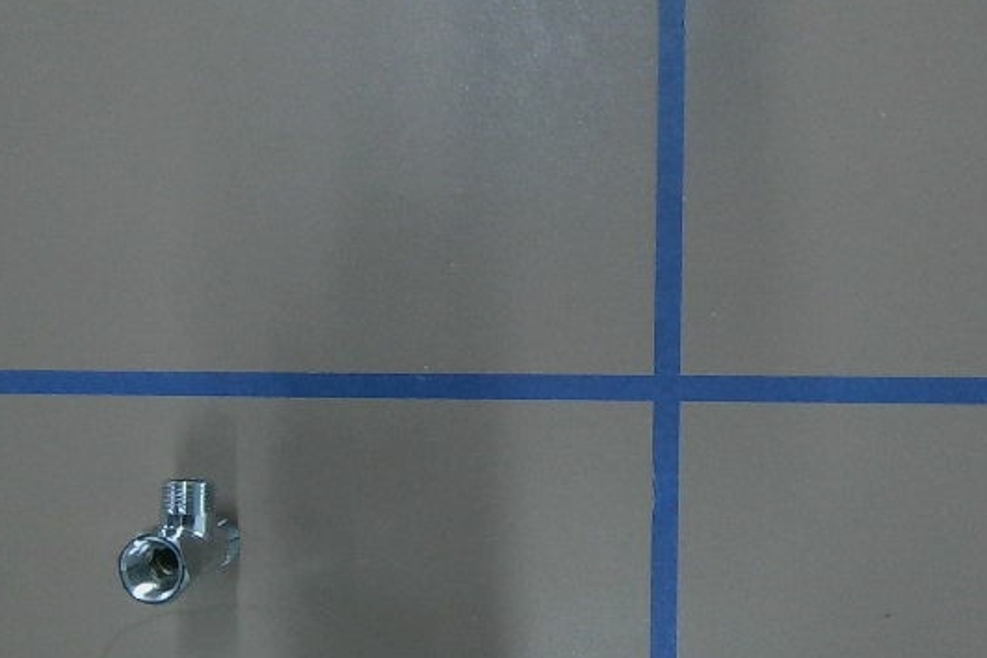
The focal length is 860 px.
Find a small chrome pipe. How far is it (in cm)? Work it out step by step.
Pixel: (190, 543)
Endpoints: (119, 573), (214, 511)
Size in pixels = sqrt((214 - 119)^2 + (573 - 511)^2) = 113 px
Actual size: about 4.2 cm
Depth = focal length * actual size / size in pixels = 860 * 4.2 / 113 = 32.0 cm
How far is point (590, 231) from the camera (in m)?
0.338
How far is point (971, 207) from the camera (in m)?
0.324
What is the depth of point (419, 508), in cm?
34.5
